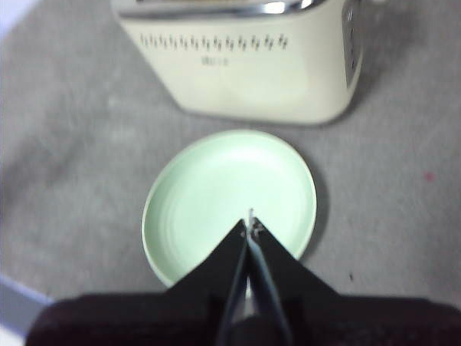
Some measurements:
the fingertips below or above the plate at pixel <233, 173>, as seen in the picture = below
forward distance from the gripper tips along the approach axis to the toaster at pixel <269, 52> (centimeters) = 22.8
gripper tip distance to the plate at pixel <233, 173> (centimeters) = 29.3
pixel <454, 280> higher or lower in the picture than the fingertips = lower
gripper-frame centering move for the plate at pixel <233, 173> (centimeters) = 1.9 left and 9.6 down
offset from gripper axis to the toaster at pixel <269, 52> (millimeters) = 20 right and 49 up
